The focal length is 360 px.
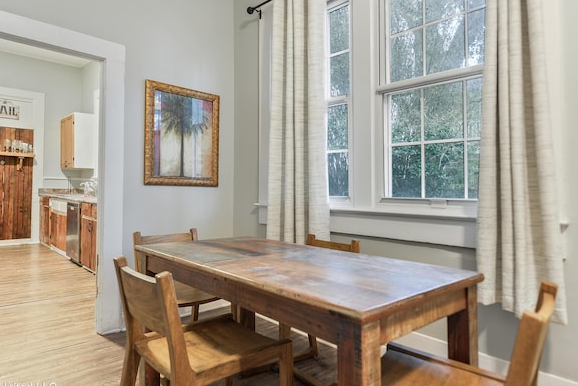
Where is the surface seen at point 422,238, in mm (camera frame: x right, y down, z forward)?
(795, 271, 2146)

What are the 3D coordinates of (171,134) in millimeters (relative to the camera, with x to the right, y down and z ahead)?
(-991, -493, 3040)

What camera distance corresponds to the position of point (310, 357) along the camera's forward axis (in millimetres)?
2237

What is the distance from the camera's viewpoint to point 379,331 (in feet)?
2.91

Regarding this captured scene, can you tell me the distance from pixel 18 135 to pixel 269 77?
5.64 metres

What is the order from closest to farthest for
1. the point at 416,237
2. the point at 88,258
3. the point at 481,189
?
the point at 481,189 → the point at 416,237 → the point at 88,258

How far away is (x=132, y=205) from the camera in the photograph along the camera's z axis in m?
2.81

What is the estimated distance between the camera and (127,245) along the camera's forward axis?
9.12 ft

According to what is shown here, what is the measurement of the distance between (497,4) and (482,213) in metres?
1.03

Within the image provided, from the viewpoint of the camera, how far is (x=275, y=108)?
2.83 m

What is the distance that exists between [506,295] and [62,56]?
7.27m

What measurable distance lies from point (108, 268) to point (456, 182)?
2452mm

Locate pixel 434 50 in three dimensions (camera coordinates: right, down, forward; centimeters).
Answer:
(90, -88, 222)

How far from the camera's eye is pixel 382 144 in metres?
2.42

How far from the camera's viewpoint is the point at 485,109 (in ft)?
5.95

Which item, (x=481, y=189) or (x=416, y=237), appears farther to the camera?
(x=416, y=237)

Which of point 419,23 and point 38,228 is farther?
point 38,228

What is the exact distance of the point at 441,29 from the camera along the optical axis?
2.19 m

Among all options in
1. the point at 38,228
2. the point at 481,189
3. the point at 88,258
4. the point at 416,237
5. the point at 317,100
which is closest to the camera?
the point at 481,189

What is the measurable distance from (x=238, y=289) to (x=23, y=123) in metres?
7.03

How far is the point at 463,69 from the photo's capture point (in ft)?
6.71

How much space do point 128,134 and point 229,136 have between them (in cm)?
97

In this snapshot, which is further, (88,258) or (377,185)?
(88,258)
